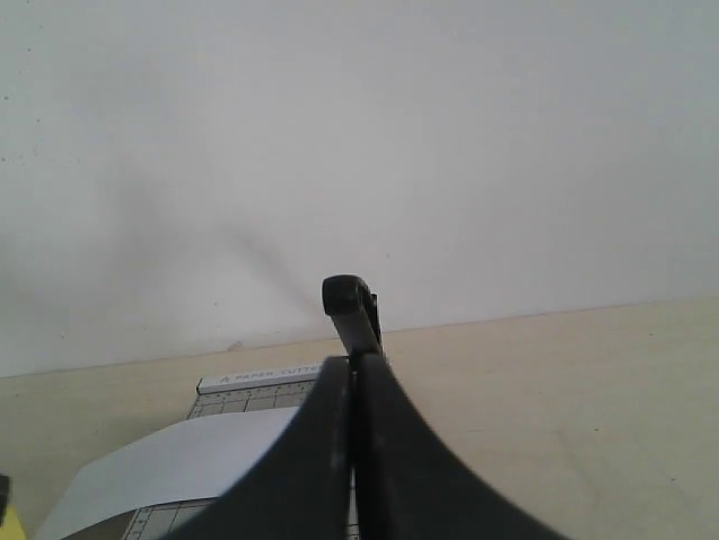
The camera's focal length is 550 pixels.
From the lens, the spot at pixel <502, 69> is about 0.571 meters away.
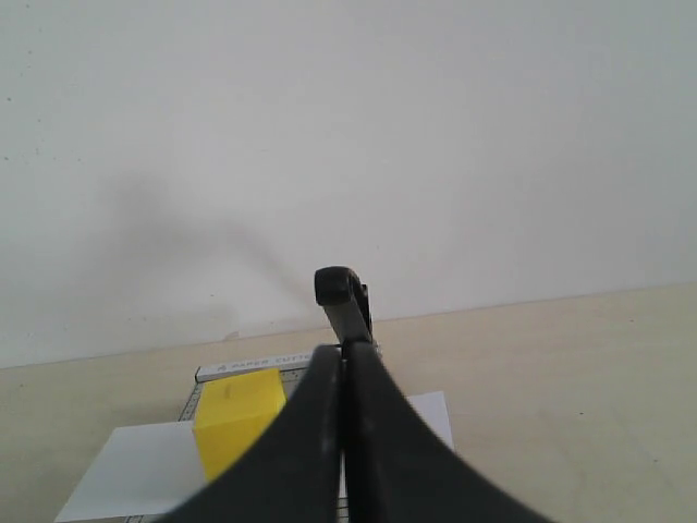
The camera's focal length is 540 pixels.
From the lens, the spot at pixel <675, 369> is about 0.498 meters away.
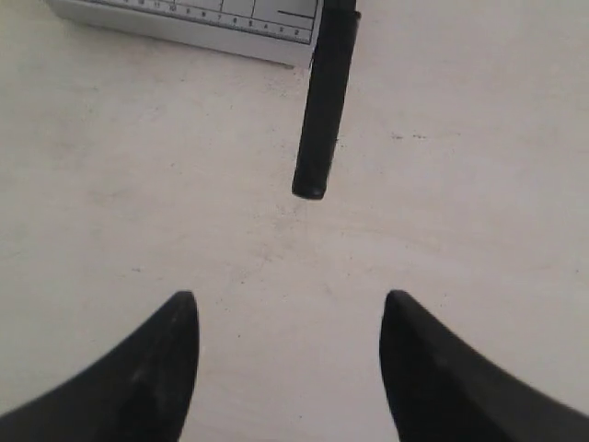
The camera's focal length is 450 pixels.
From the lens, the spot at pixel <553, 309> is about 0.319 meters away.
